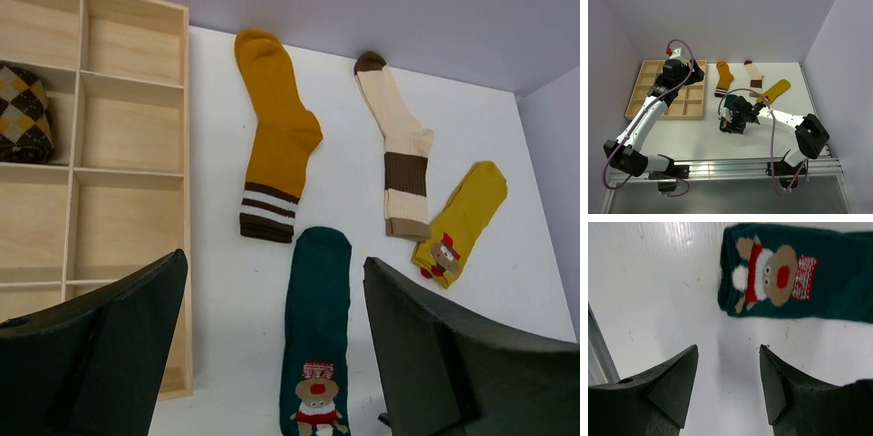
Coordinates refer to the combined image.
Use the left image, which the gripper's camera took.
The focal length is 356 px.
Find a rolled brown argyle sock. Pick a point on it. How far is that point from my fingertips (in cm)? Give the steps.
Where the fingertips would meet: pixel (274, 262), depth ≈ 14.9 cm
Rolled brown argyle sock: pixel (23, 112), depth ≈ 32.2 cm
Ahead = object depth − fingertip depth = 32.2 − 14.9 = 17.3 cm
Right of the fingertips ≈ -23.8 cm
Down from the fingertips ≈ -11.6 cm
Straight-line distance = √(ahead² + right² + down²) = √(17.3² + (-23.8)² + (-11.6)²) = 31.6 cm
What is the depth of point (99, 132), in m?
0.403
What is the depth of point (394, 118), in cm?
58.5
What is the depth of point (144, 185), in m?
0.400
